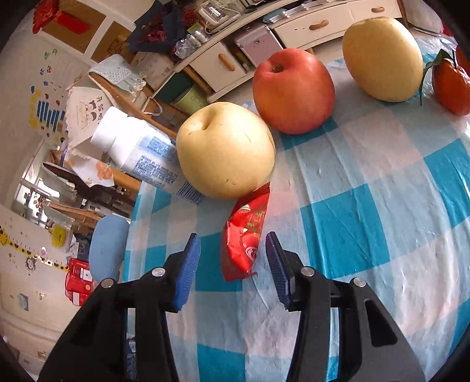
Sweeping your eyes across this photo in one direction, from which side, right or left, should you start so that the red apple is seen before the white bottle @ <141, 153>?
right
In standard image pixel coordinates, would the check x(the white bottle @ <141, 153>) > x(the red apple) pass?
no
